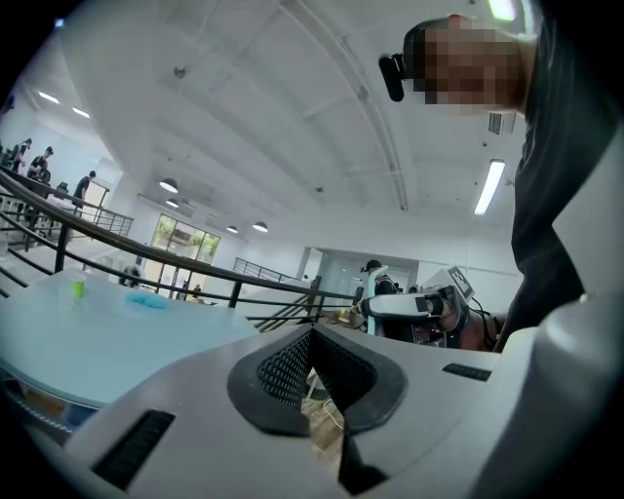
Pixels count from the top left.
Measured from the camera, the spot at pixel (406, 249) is 3.21 m away.
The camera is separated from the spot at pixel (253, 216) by 7.08 m.
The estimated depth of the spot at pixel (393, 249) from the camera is 3.40 m.
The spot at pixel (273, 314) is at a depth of 3.47 m.
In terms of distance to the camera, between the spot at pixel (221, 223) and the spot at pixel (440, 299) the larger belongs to the spot at pixel (221, 223).
